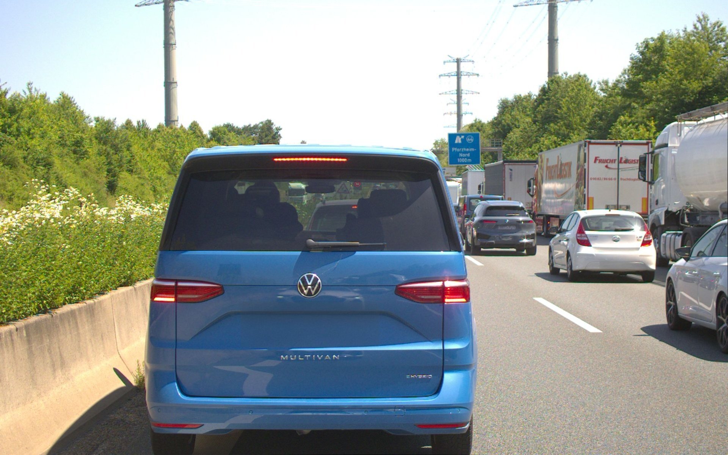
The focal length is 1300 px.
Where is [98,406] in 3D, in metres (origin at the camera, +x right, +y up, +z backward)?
(-1.84, -1.27, -9.07)

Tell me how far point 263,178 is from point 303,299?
0.69 meters

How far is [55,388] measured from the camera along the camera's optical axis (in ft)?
27.3

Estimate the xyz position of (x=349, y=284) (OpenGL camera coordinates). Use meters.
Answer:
(-0.06, -0.33, -6.98)

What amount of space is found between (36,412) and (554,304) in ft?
45.2

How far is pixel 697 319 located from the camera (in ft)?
49.9

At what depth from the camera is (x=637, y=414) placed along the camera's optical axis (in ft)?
31.9

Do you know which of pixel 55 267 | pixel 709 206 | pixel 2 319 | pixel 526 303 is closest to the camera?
pixel 2 319

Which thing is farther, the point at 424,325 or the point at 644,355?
the point at 644,355

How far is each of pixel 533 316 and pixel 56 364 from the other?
1103 cm

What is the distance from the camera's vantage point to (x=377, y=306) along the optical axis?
273 inches

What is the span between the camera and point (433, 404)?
6.97 m

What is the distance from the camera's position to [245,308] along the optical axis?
6950 mm

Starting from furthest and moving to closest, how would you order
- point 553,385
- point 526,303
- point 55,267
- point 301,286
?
1. point 526,303
2. point 553,385
3. point 55,267
4. point 301,286

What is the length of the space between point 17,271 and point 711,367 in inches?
285

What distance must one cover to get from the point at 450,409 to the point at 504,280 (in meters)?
20.4

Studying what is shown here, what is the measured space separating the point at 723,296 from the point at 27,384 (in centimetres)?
850

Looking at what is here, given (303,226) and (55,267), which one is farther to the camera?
(55,267)

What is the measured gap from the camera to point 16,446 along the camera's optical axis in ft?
23.7

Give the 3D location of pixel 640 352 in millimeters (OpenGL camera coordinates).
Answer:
(2977, -1375, -13850)

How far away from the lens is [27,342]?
7.81m

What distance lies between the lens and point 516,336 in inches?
614

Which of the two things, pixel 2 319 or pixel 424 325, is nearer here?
pixel 424 325
